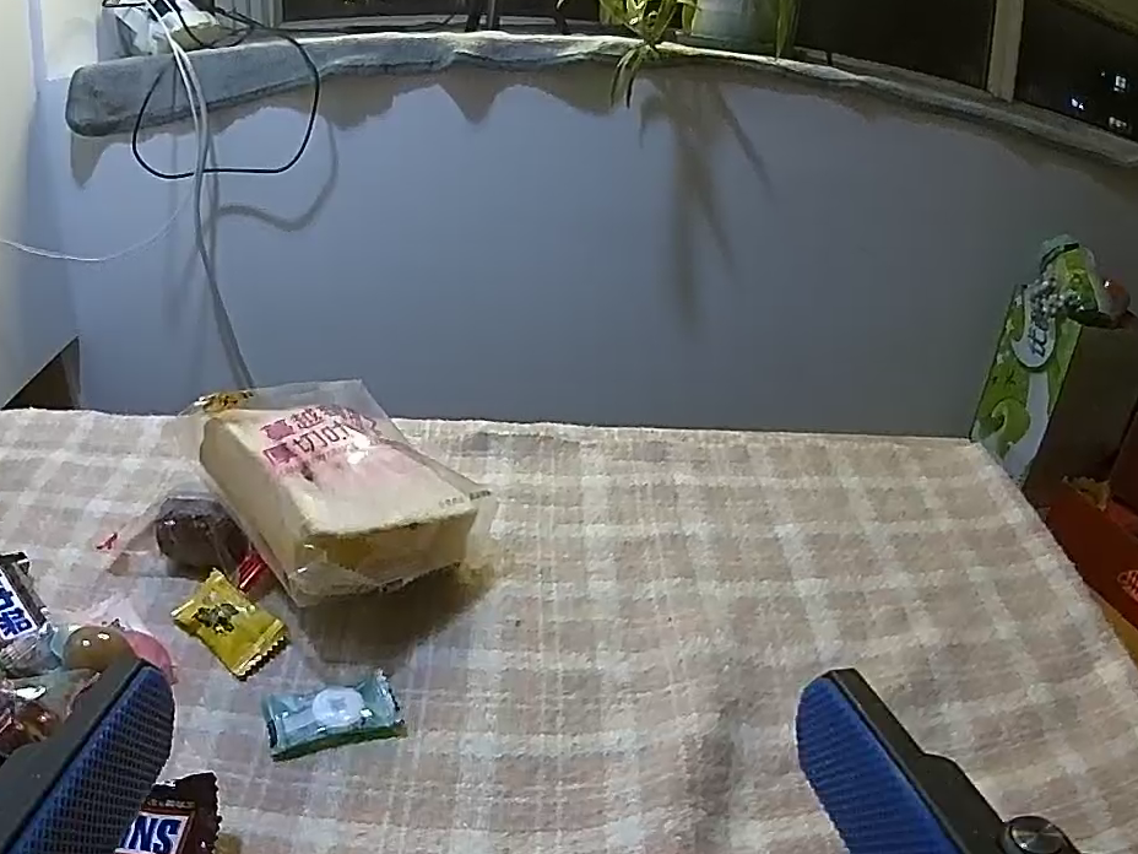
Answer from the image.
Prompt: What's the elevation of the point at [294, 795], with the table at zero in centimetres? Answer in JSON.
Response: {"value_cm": 0}

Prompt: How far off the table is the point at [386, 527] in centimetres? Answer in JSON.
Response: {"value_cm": 4}

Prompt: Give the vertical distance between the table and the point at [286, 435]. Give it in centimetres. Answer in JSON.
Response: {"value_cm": 6}

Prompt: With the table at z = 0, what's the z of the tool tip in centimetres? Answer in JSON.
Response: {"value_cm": 11}

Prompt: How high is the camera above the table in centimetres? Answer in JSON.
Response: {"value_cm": 21}

